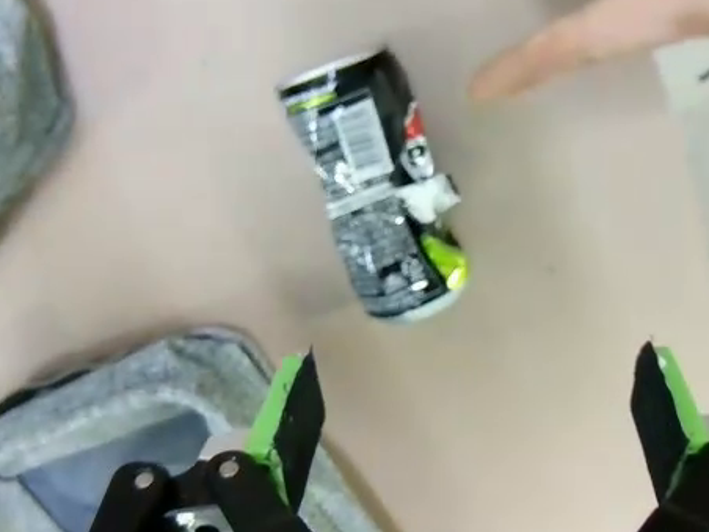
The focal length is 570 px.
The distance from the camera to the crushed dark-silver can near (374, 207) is 9 inches.
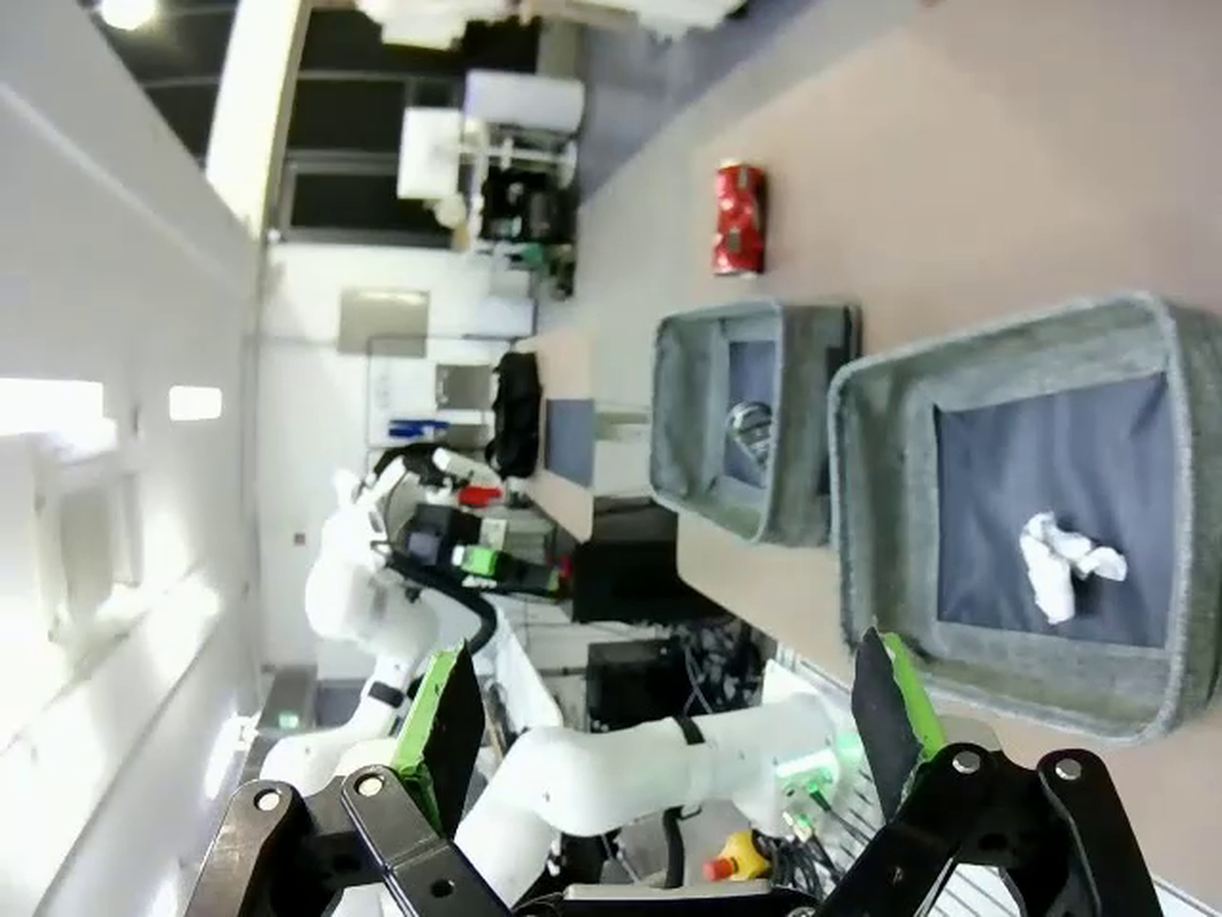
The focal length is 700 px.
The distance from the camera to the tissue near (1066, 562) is 14 inches.
